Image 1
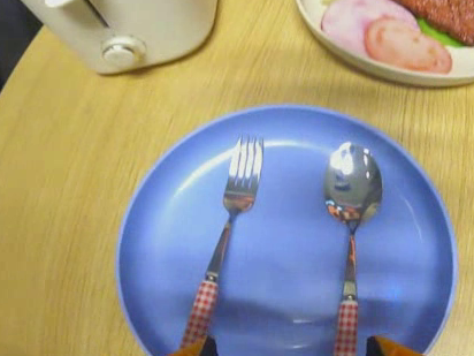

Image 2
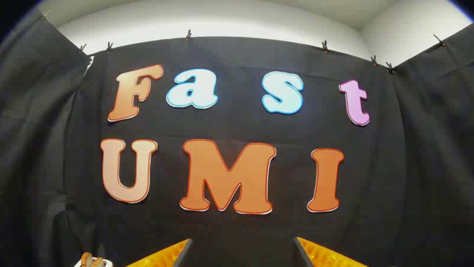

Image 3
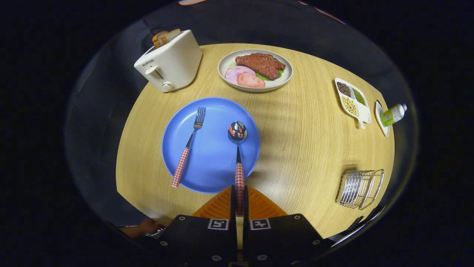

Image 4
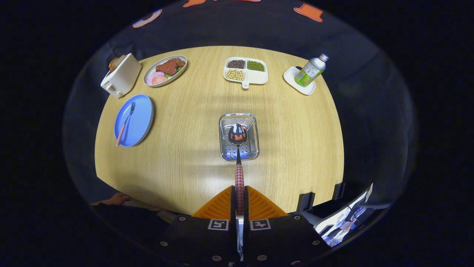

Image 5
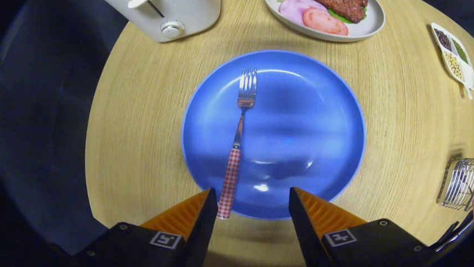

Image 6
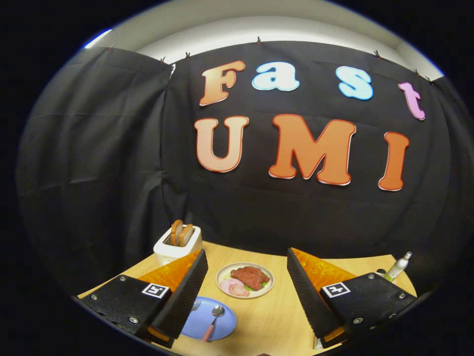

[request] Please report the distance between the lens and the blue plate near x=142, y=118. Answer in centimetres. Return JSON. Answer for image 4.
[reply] {"answer_cm": 31.9}
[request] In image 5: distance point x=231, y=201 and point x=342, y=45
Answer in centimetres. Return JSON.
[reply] {"answer_cm": 28.1}
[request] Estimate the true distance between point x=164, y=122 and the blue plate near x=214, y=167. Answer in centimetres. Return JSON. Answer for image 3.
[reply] {"answer_cm": 20.4}
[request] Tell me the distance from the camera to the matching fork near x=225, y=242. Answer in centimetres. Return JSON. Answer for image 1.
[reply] {"answer_cm": 24.3}
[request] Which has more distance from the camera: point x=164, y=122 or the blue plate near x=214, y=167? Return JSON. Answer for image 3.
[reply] {"answer": "point x=164, y=122"}
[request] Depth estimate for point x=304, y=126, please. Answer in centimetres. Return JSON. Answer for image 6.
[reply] {"answer_cm": 60.3}
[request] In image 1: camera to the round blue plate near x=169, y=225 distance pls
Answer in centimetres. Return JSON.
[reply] {"answer_cm": 26.0}
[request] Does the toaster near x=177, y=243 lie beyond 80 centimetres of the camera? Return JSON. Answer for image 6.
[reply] {"answer": false}
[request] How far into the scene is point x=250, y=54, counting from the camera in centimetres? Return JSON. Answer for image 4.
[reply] {"answer_cm": 41.4}
